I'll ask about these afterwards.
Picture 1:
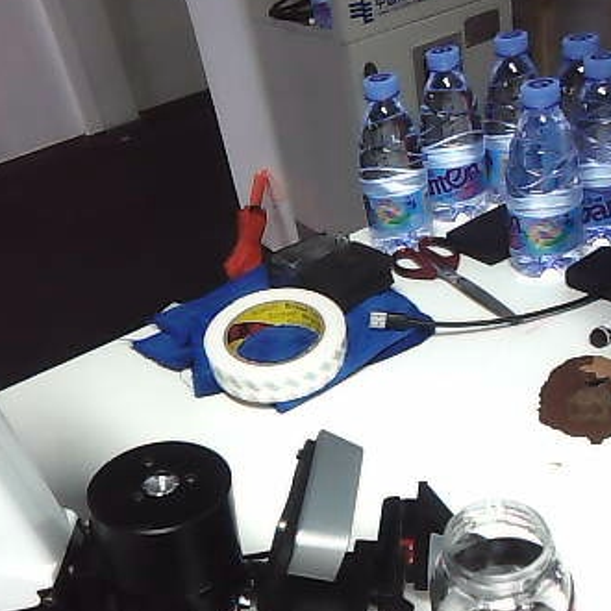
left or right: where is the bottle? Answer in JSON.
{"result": "right"}

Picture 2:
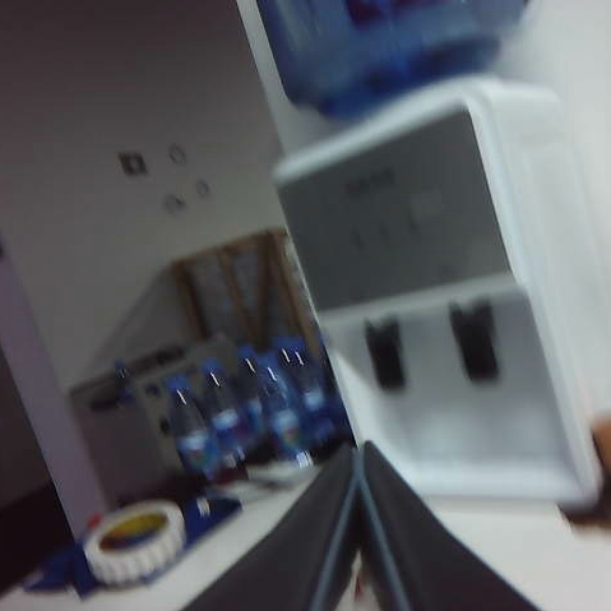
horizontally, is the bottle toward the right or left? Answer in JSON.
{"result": "left"}

